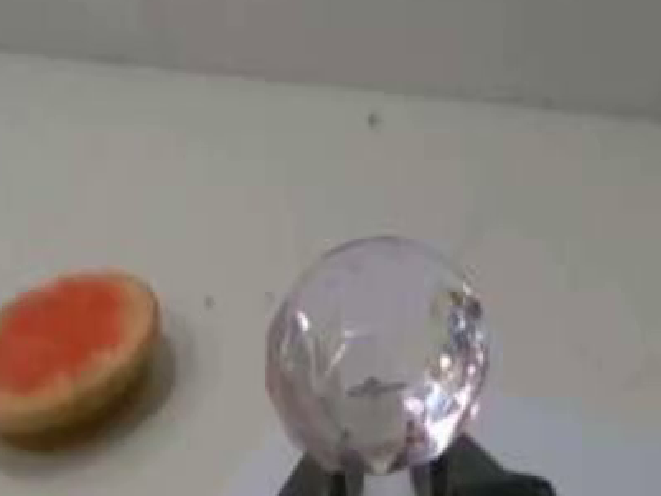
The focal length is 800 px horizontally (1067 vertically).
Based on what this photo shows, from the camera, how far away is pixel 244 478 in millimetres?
228

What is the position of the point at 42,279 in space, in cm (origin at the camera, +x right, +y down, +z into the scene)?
(-11.7, 1.0, 32.8)

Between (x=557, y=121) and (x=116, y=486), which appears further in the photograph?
(x=557, y=121)

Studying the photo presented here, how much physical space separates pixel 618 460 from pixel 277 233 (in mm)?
161

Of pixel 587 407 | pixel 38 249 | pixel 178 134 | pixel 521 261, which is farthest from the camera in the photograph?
pixel 178 134

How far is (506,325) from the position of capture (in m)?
0.261

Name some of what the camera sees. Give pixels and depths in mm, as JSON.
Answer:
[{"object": "stamp", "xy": [378, 384], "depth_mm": 106}]

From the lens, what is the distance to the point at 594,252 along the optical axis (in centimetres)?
28.3

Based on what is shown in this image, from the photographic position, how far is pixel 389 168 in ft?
1.162

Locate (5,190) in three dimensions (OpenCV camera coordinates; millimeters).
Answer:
(-158, -20, 396)

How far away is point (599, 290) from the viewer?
26.7cm

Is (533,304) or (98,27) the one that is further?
(98,27)

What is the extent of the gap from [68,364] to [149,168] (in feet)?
0.501

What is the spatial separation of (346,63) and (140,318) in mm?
194

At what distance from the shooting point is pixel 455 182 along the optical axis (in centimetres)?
33.3

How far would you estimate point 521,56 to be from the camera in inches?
14.41

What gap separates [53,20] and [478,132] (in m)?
0.313

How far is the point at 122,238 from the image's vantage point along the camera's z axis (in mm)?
342
